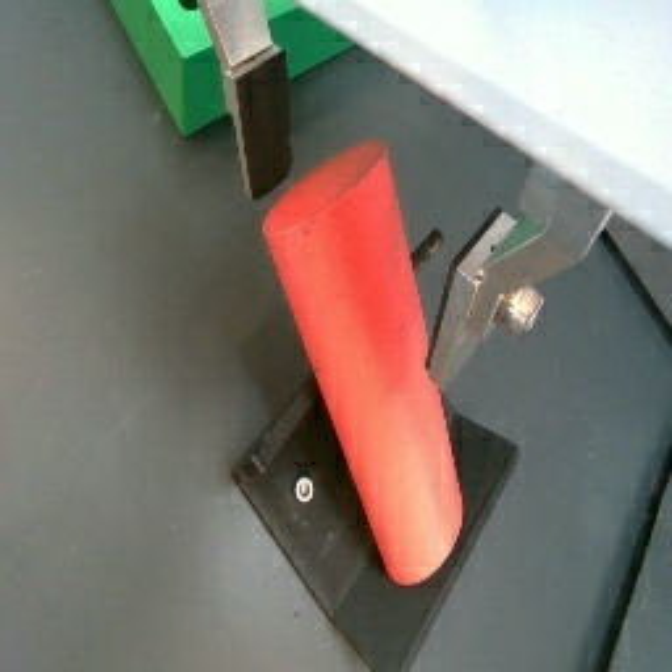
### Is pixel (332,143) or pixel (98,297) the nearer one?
Pixel (98,297)

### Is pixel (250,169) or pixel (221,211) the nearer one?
Pixel (250,169)

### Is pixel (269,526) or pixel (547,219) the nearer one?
Pixel (547,219)

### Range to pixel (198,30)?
20.8cm

